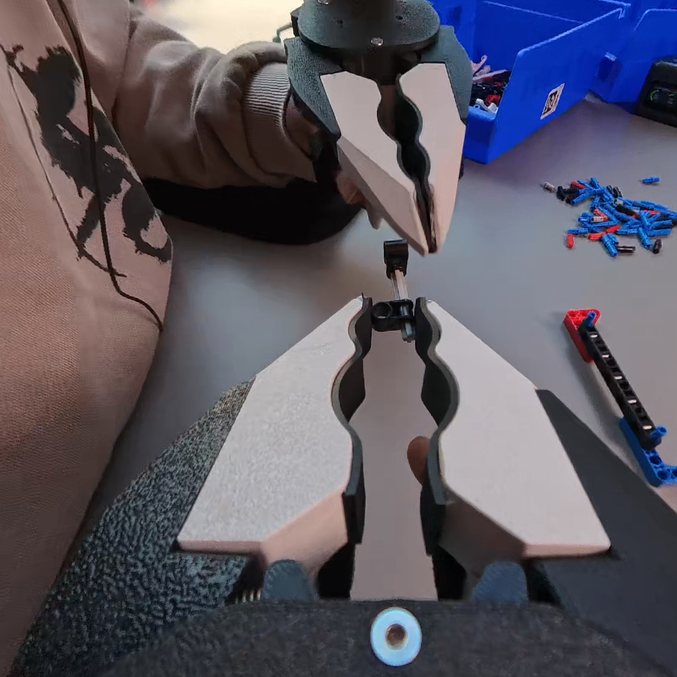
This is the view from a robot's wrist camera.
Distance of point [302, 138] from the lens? 0.29 m
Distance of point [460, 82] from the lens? 0.20 m
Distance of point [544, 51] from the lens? 0.35 m
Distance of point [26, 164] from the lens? 0.20 m
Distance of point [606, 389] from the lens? 0.23 m
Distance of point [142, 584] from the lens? 0.06 m
